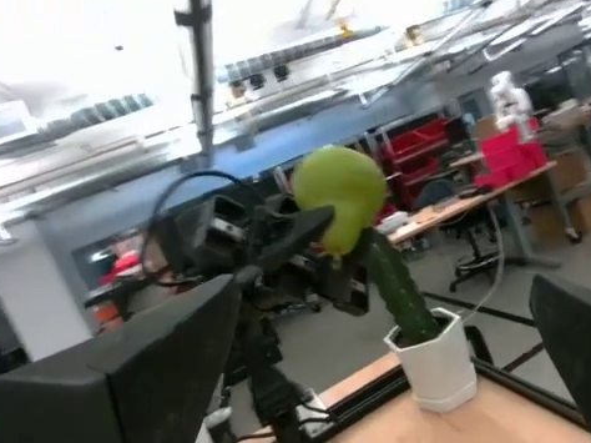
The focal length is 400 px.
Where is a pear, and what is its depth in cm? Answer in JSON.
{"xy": [338, 176], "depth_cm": 32.3}
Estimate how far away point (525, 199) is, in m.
3.534
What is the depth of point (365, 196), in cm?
32.7
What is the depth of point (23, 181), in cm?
401.3
